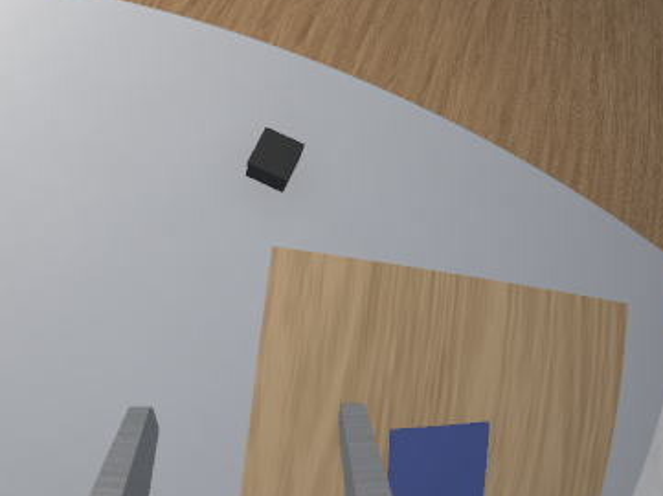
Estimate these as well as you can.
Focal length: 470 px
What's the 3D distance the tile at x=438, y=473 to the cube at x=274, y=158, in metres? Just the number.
0.295
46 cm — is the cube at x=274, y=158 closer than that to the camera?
yes
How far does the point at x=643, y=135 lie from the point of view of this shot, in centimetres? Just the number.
161.5
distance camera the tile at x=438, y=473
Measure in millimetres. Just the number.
364
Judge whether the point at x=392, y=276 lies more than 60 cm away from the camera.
no
